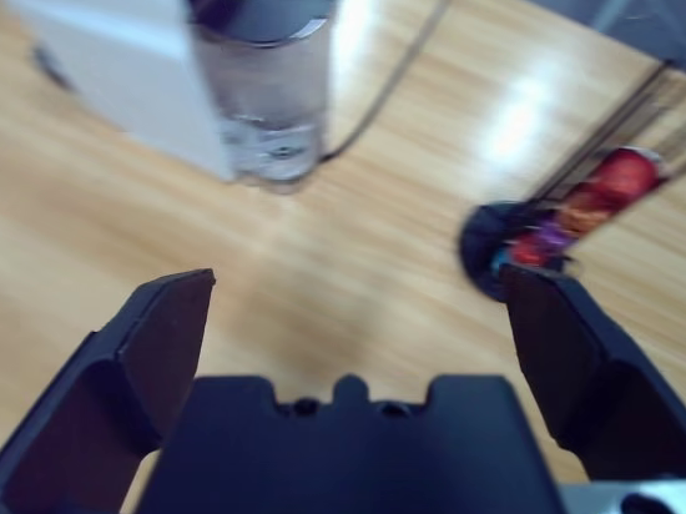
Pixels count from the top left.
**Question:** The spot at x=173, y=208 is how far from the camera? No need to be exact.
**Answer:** Close to 37 cm.

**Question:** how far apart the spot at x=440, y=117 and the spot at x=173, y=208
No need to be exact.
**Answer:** Approximately 30 cm.

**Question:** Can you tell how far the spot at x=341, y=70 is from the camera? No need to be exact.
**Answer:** The camera is 45 cm from the spot at x=341, y=70.

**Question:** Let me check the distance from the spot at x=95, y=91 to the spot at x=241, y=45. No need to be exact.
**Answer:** 21 cm

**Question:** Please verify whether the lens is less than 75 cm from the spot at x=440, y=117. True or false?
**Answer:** true

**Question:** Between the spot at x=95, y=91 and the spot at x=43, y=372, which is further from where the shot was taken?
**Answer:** The spot at x=95, y=91, it's more distant.

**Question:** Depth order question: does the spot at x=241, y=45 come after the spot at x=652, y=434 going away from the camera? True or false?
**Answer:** true

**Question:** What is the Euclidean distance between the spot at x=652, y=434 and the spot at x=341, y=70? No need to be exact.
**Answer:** I'd say 46 cm.

